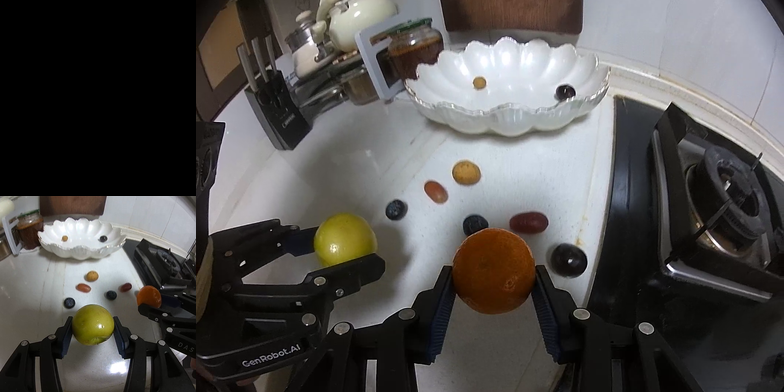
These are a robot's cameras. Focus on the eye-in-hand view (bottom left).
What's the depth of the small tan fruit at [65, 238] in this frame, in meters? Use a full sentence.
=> The estimated depth of the small tan fruit at [65, 238] from the camera is 0.296 meters.
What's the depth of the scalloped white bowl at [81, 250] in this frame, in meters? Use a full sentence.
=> The estimated depth of the scalloped white bowl at [81, 250] from the camera is 0.194 meters.
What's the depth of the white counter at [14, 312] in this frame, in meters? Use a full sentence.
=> The estimated depth of the white counter at [14, 312] from the camera is 0.161 meters.
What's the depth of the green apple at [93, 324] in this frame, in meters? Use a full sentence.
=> The estimated depth of the green apple at [93, 324] from the camera is 0.089 meters.
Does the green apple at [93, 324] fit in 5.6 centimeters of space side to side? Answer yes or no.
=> yes
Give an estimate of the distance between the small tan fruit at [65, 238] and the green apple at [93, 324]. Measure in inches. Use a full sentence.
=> A string stretched from the small tan fruit at [65, 238] to the green apple at [93, 324] would measure 12.6 inches.
